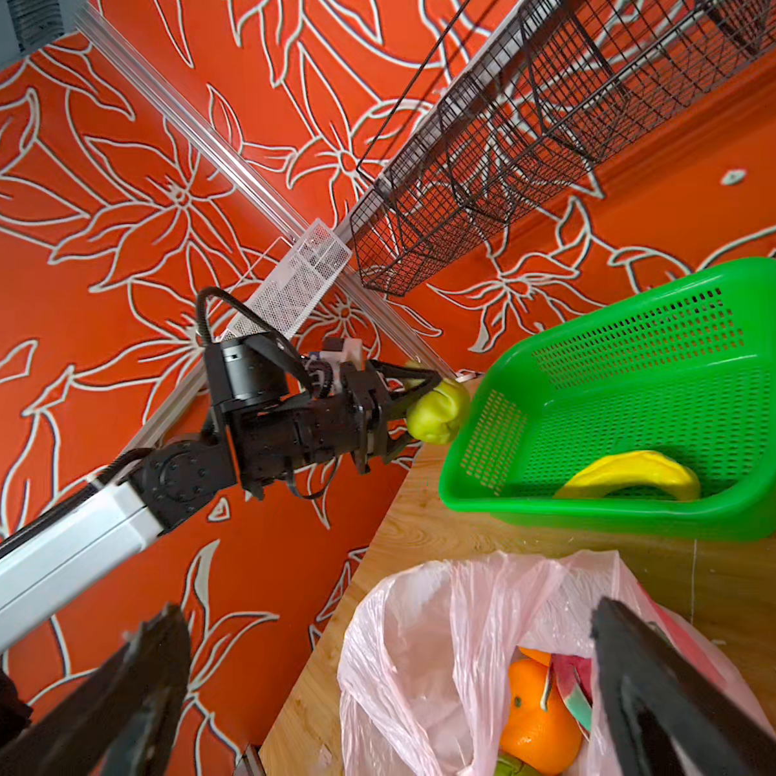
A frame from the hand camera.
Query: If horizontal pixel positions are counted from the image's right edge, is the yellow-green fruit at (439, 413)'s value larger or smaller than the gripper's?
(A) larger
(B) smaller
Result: (B) smaller
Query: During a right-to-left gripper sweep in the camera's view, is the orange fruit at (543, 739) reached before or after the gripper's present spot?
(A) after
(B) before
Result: (B) before
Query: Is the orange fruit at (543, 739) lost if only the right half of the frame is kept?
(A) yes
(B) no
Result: (B) no
